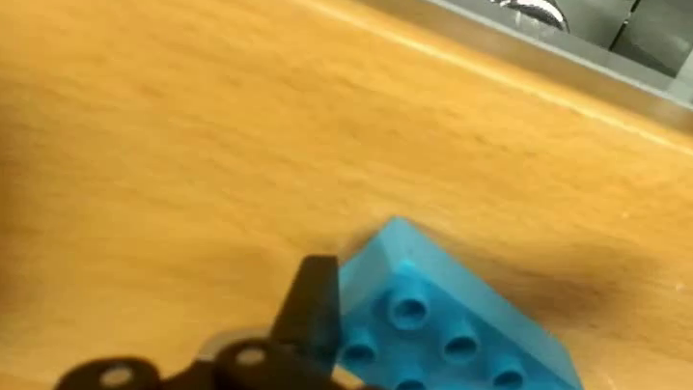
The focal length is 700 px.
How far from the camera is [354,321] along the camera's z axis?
16.2 centimetres

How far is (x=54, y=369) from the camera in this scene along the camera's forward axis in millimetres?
195

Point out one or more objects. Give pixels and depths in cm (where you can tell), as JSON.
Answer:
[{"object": "blue brick", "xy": [448, 323], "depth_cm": 16.2}, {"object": "counter", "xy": [120, 140]}]

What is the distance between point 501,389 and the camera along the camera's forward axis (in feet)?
0.562

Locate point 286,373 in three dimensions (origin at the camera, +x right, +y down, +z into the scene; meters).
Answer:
(-0.009, 0.028, 0.110)

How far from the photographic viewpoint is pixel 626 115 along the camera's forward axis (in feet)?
0.519

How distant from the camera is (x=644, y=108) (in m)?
0.165

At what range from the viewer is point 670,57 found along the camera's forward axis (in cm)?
27.3

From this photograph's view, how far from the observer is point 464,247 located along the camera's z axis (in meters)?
0.175

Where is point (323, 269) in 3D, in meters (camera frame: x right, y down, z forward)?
(-0.005, 0.017, 0.159)

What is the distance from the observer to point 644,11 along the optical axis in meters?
0.302

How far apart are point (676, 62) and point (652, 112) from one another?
0.120 m
